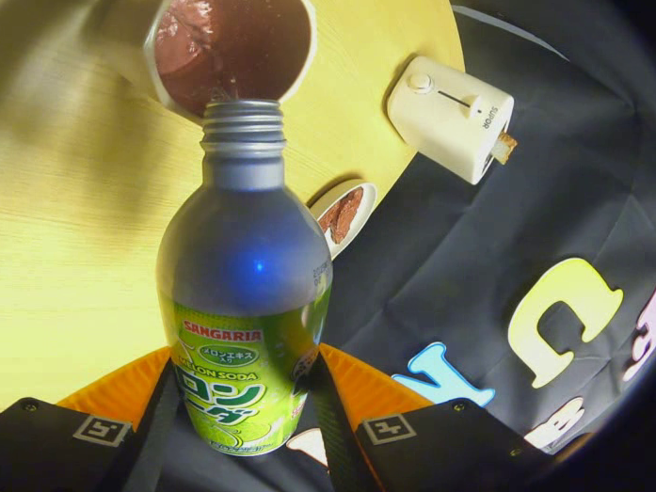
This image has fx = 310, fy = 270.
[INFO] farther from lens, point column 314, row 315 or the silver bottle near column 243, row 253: point column 314, row 315
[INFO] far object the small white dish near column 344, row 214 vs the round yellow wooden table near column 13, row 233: the small white dish
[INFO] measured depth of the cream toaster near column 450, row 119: 357 mm
